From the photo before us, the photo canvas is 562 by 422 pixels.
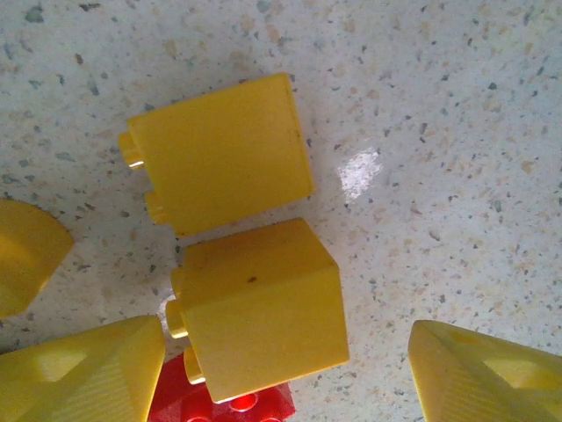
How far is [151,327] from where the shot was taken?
8.6 centimetres

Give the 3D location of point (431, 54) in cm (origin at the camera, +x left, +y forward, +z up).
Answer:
(-4.4, 10.0, 4.6)

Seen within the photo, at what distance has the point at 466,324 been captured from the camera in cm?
14.4

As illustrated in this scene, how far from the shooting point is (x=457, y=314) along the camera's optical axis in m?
0.14

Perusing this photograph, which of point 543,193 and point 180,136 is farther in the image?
point 543,193

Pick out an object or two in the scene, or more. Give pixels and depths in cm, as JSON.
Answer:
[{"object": "yellow brick", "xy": [260, 309], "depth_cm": 8.1}, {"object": "red brick", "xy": [241, 404], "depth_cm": 10.0}]

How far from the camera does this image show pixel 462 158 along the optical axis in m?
0.12

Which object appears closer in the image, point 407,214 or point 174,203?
point 174,203

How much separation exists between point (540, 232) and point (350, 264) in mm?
81

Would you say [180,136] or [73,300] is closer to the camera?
[180,136]

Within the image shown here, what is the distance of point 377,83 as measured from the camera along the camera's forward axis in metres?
0.10

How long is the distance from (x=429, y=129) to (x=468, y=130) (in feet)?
0.05

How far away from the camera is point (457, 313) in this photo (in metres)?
0.14

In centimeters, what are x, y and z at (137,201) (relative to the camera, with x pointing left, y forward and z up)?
(4.1, 9.7, 0.2)

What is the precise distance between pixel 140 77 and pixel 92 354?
6.5cm

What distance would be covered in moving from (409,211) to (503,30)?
6.1cm

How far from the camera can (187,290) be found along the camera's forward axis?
0.08 meters

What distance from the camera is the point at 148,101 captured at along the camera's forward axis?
0.09 m
